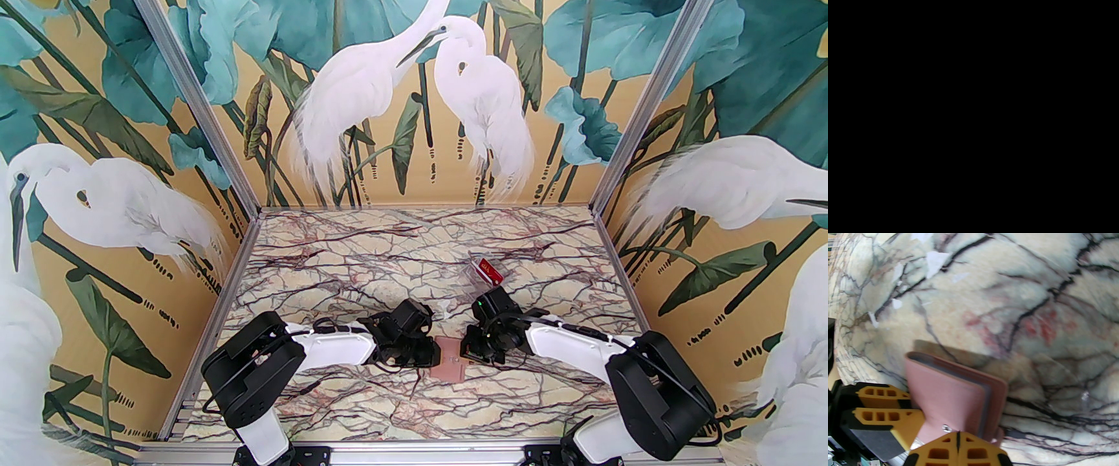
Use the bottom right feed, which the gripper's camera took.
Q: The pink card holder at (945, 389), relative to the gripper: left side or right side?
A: Going by the photo, left.
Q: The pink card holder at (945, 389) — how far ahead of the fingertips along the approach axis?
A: About 1.7 cm along the axis.
